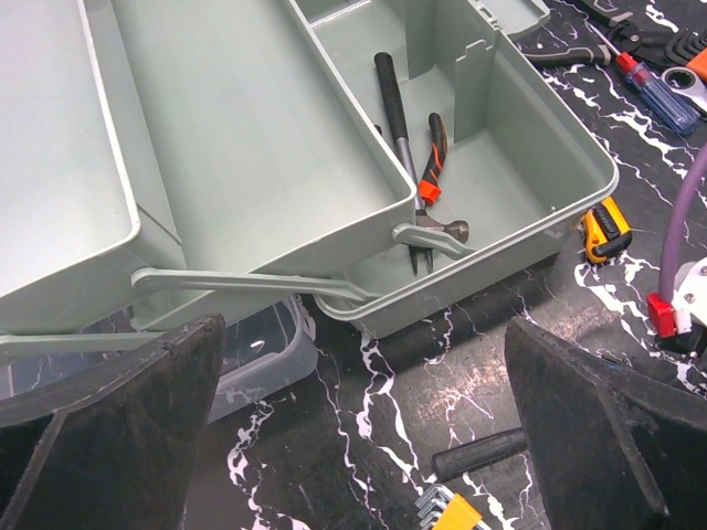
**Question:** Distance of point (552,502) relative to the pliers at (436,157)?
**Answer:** about 0.363 metres

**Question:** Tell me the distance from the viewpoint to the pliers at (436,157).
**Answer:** about 0.437 metres

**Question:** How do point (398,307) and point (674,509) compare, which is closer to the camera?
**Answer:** point (674,509)

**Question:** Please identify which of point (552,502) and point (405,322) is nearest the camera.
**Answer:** point (552,502)

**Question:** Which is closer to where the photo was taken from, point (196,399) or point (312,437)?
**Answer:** point (196,399)

